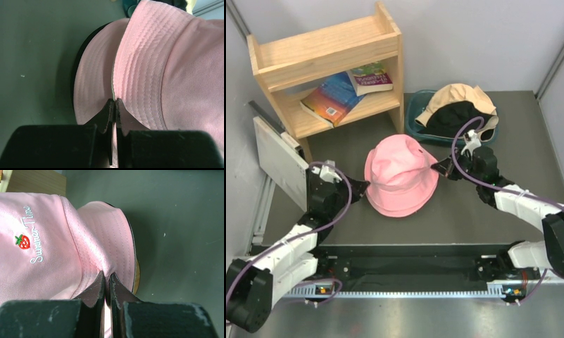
What is the depth value of pixel column 217, row 52 in millimetres? Format: JSON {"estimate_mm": 123}
Range to pixel column 96, row 124 in millimetres? Format: JSON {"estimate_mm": 81}
What distance is pixel column 188, row 79 from the camera at in millimetres? Format: JSON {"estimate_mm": 130}
